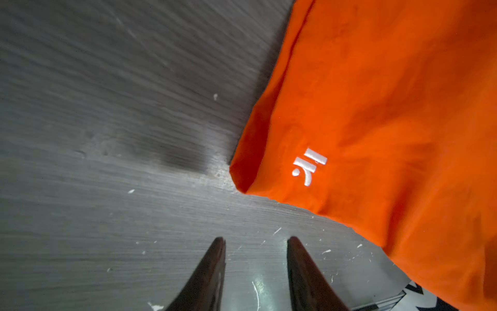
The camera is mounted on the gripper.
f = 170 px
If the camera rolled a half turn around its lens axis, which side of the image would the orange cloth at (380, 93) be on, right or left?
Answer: Left
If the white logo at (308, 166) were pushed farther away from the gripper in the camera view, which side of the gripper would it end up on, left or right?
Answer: Right
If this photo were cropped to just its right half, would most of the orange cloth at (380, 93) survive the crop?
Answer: Yes
